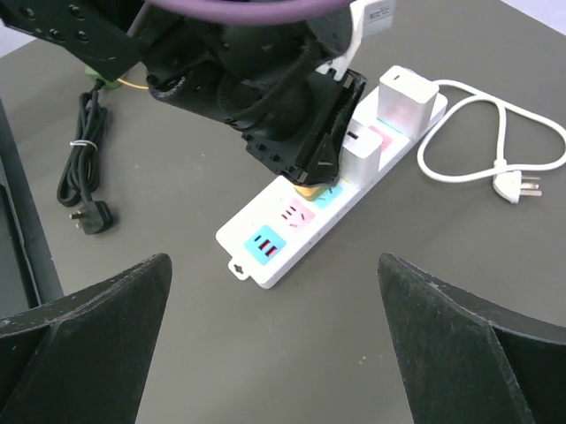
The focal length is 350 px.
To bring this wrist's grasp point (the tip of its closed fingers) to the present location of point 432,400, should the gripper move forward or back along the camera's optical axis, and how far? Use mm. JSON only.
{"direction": "back", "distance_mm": 51}

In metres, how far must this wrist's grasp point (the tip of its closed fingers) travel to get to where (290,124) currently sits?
0.140

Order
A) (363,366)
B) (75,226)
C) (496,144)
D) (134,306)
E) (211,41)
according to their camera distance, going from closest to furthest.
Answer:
(134,306), (211,41), (363,366), (496,144), (75,226)

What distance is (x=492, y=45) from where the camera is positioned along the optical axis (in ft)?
1.507

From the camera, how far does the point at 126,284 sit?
0.352ft

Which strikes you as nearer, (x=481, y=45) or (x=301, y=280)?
(x=301, y=280)

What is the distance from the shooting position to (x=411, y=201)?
1.250 feet

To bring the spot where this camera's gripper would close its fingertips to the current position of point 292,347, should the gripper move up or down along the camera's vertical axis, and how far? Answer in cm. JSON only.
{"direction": "down", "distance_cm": 10.9}

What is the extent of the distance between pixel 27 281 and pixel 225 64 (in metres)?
0.406

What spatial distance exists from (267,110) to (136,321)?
0.532 feet

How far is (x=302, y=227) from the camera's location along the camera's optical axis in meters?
0.357

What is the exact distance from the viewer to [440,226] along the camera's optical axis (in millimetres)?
364

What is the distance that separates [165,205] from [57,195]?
15.0cm

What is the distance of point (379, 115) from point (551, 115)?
20.5 centimetres

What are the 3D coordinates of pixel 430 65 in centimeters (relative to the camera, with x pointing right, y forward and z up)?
(19.7, 46.0, 20.0)

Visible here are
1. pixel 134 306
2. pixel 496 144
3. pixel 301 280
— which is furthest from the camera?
pixel 496 144

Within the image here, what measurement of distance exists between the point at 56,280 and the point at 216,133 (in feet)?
0.882

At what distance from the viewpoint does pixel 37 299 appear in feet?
1.353

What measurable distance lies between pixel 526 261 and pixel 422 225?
10.2cm

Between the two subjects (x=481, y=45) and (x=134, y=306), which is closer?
(x=134, y=306)

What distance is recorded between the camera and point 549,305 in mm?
317

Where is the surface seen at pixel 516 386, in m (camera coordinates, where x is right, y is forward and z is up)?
(0.044, 0.064, -0.032)

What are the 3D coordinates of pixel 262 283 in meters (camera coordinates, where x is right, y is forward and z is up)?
(-0.020, 0.343, -0.068)

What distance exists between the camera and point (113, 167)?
470mm

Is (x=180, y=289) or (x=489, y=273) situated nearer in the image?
(x=489, y=273)

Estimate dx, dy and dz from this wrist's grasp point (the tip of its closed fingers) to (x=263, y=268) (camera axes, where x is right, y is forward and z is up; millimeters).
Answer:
(-15, 195, -33)

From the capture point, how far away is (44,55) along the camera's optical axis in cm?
60.8
